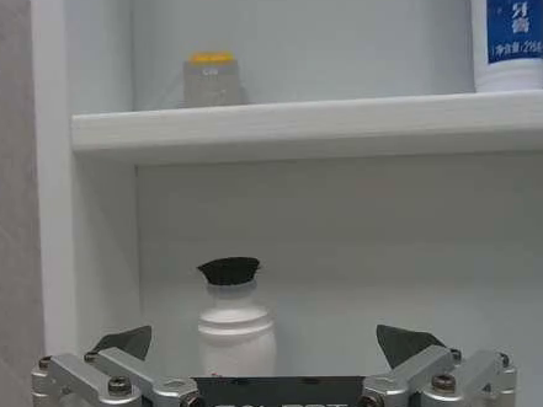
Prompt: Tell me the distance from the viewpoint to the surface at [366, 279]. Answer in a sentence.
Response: The surface at [366, 279] has a depth from the camera of 30.8 cm.

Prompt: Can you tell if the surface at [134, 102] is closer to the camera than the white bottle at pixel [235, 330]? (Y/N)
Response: N.

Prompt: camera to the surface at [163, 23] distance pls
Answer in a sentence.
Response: From the viewpoint of this photo, the surface at [163, 23] is 31.2 cm away.

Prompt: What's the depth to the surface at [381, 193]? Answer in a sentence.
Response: The estimated depth of the surface at [381, 193] from the camera is 30.7 cm.

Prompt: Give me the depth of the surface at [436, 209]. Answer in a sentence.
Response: In this image, the depth of the surface at [436, 209] is roughly 30.5 cm.

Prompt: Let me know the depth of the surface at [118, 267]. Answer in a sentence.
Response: The estimated depth of the surface at [118, 267] from the camera is 27.5 cm.

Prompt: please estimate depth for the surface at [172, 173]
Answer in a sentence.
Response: As far as I can tell, the surface at [172, 173] is 31.3 cm from the camera.

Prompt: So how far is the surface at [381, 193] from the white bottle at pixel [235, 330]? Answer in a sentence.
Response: The white bottle at pixel [235, 330] lies at a distance from the surface at [381, 193] of about 12.8 cm.

